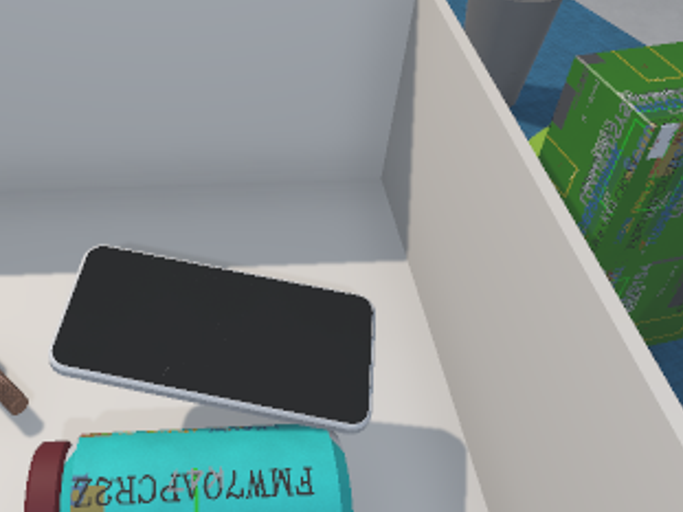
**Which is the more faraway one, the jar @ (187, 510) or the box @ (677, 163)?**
The box.

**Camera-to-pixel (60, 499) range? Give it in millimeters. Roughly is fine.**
316 millimeters.

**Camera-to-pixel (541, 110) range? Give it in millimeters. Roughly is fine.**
663 millimeters.

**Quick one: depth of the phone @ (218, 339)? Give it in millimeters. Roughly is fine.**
364 millimeters.

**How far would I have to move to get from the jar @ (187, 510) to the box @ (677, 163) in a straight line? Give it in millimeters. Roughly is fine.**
269 millimeters.

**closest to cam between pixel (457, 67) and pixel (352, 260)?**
Pixel (457, 67).

